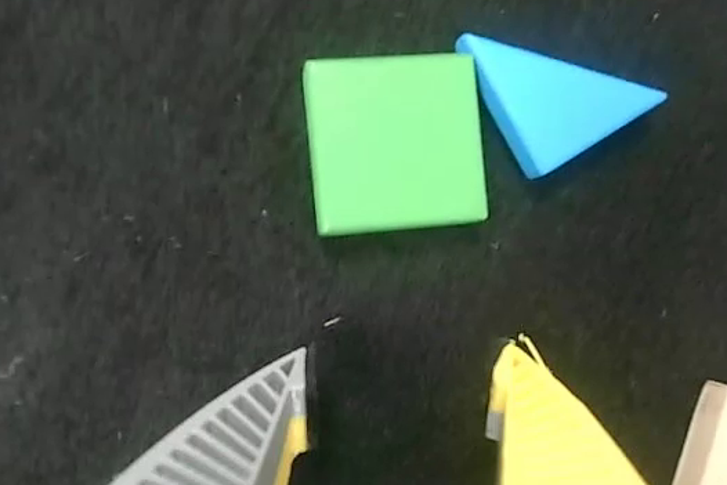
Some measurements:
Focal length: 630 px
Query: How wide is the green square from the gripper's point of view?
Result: 3.7 cm.
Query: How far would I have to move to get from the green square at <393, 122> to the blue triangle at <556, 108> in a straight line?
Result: 3.7 cm.
